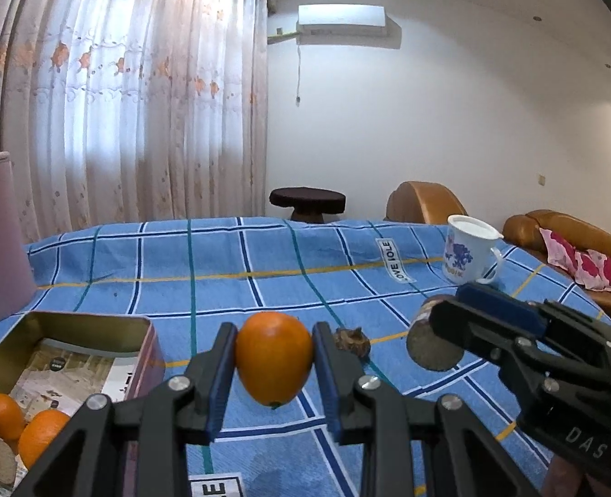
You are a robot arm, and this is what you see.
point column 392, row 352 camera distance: 25.3 centimeters
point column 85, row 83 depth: 69.4 centimeters
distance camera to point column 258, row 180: 241.2 centimeters
